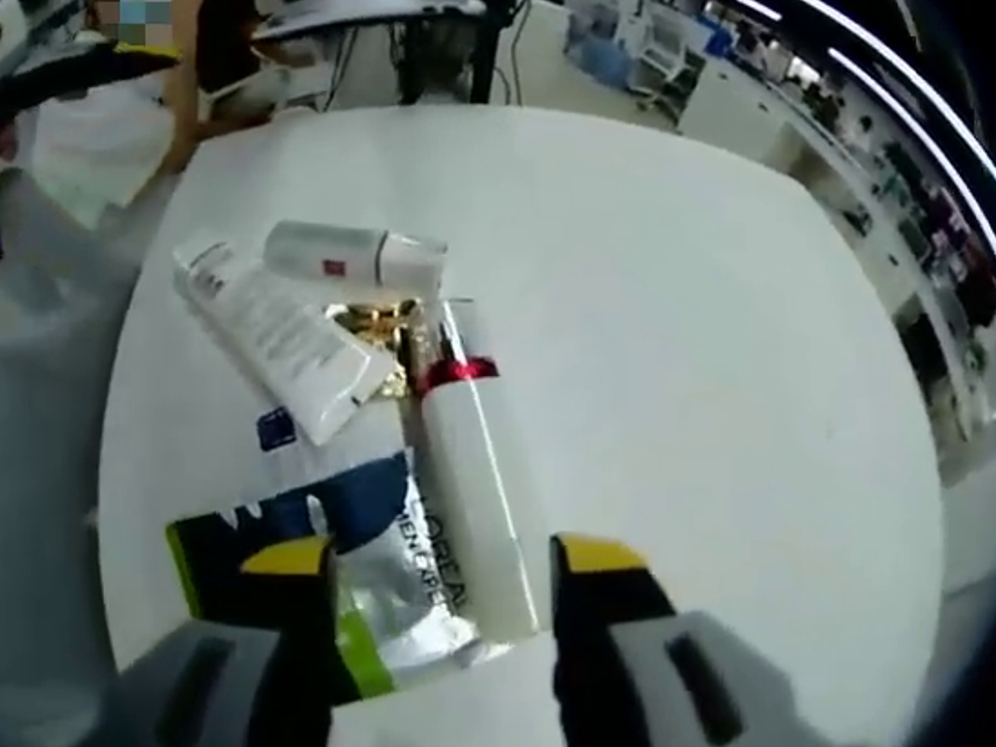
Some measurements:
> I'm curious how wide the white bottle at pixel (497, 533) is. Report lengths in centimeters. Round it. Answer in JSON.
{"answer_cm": 4}
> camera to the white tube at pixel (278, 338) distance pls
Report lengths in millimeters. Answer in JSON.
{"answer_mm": 193}
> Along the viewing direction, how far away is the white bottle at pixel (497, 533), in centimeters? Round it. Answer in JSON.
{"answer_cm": 15}
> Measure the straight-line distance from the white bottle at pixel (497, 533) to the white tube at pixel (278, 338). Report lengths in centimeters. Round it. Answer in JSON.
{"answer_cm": 15}
